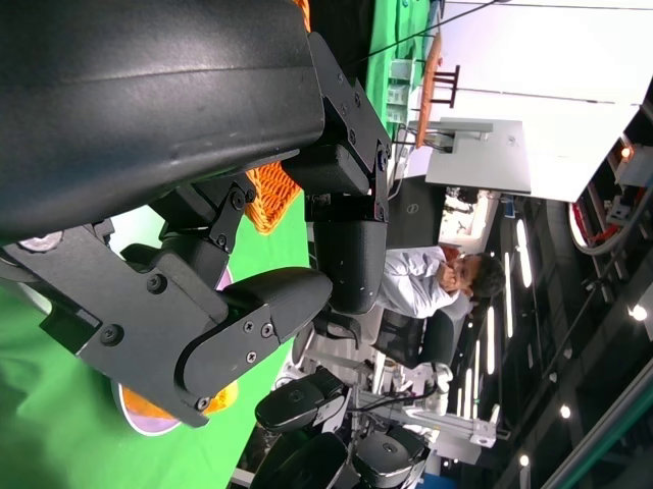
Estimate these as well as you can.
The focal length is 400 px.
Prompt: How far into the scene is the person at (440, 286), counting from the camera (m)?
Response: 1.691 meters

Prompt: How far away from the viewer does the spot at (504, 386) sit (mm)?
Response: 5454 millimeters

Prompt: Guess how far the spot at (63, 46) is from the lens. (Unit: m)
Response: 0.054 meters

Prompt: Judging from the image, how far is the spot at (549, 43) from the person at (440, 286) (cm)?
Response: 122.1 centimeters

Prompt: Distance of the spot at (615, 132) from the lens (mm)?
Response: 1975 millimeters

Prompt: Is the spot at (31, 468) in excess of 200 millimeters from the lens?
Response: yes

